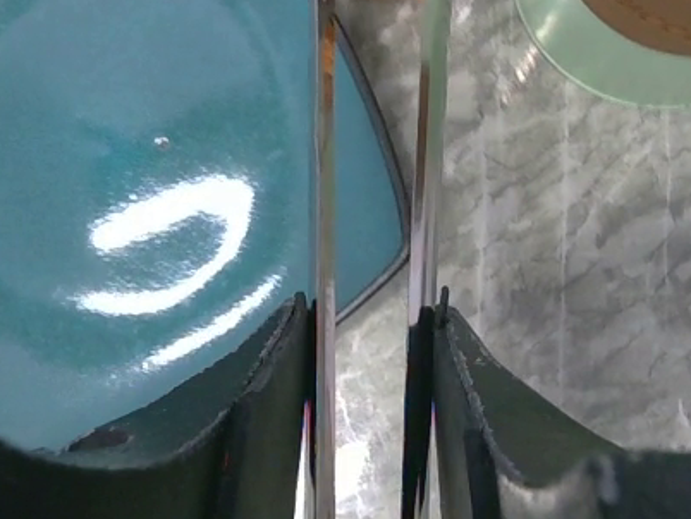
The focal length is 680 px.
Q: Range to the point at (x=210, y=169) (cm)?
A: 23 centimetres
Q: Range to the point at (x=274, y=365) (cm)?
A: 10 centimetres
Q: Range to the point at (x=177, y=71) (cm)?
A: 23 centimetres
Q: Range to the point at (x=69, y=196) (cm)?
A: 24 centimetres
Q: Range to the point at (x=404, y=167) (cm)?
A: 24 centimetres
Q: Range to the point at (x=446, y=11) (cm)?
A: 23 centimetres
